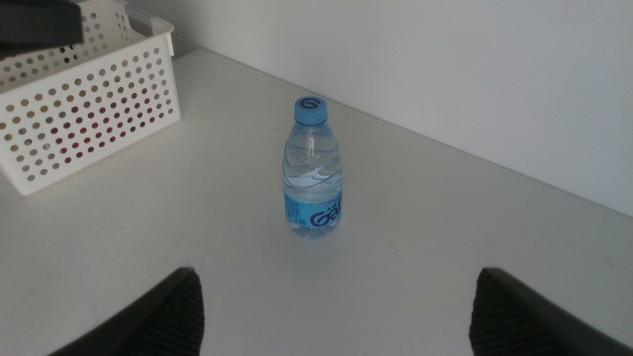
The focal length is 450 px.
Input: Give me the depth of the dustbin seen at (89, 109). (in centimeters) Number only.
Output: 55.1
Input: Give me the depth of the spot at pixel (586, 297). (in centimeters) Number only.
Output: 45.6
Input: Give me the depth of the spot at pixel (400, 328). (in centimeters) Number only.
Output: 43.2
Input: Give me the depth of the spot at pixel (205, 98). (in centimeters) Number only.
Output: 74.4
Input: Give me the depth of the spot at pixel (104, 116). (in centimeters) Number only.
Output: 57.1
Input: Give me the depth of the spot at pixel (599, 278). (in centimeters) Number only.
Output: 47.2
